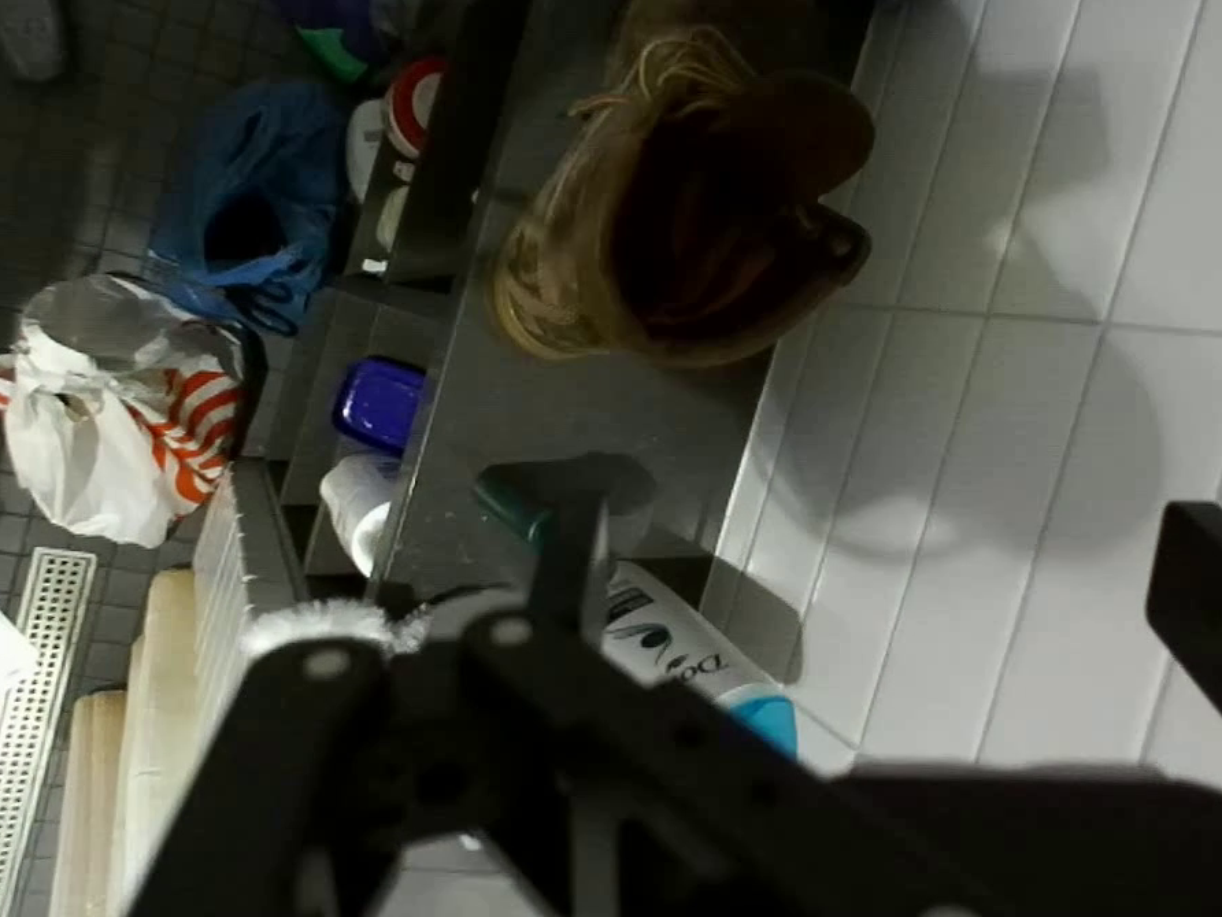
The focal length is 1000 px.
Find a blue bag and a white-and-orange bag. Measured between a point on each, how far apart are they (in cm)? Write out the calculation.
Blue bag: pixel (285, 158), depth ≈ 112.5 cm
White-and-orange bag: pixel (86, 446), depth ≈ 115.6 cm
Offset across the image ≈ 40.3 cm
Depth offset = 115.6 - 112.5 = 3.1 cm
Distance = √(offset across the image² + depth offset²) = √(40.3² + 3.1²) = 40.4 cm
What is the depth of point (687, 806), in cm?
8.1
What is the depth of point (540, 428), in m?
0.597
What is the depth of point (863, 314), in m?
0.583
